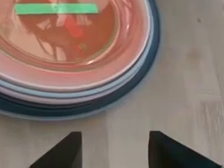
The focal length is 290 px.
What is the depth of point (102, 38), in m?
0.259
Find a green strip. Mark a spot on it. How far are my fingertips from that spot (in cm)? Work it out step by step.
Where the fingertips would meet: at (113, 142), depth ~ 10.9 cm
Green strip: at (54, 10), depth ~ 26.3 cm
Ahead = object depth - fingertip depth = 26.3 - 10.9 = 15.4 cm
Right of the fingertips ~ -3.9 cm
Down from the fingertips ~ -9.4 cm
Total distance = sqrt(ahead**2 + right**2 + down**2) = sqrt(15.4**2 + (-3.9)**2 + (-9.4)**2) = 18.5 cm
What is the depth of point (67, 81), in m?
0.217
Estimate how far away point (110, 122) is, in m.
0.280
